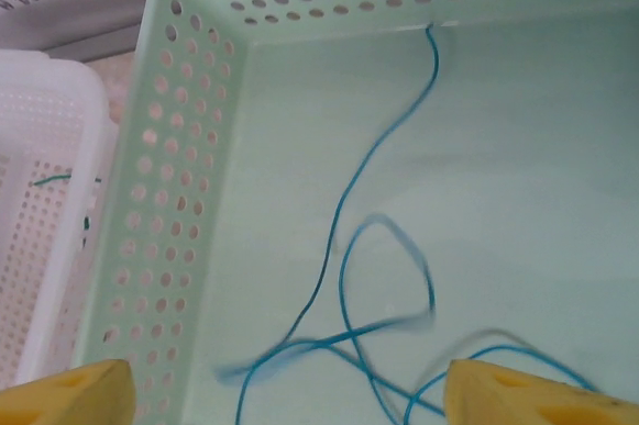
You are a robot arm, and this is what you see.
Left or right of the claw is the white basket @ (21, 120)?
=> My answer: left.
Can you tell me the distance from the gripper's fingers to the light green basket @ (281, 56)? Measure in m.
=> My estimate: 0.226m.
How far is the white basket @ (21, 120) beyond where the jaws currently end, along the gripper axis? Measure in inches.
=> Approximately 9.9in.
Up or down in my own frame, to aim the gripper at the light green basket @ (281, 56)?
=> Move up.
